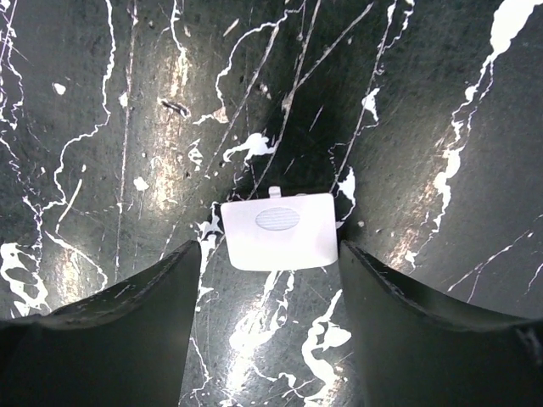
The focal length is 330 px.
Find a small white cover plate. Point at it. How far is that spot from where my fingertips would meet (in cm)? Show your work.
Where the fingertips would meet: pixel (270, 250), depth ≈ 14.9 cm
Small white cover plate: pixel (274, 233), depth ≈ 14.8 cm
Ahead = object depth - fingertip depth = 14.8 - 14.9 = -0.1 cm
Right of the fingertips ≈ 0.2 cm
Down from the fingertips ≈ -0.8 cm
Straight-line distance = sqrt(ahead^2 + right^2 + down^2) = sqrt((-0.1)^2 + 0.2^2 + (-0.8)^2) = 0.8 cm
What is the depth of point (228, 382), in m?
0.202
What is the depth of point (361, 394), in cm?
19.4
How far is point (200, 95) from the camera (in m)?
0.129
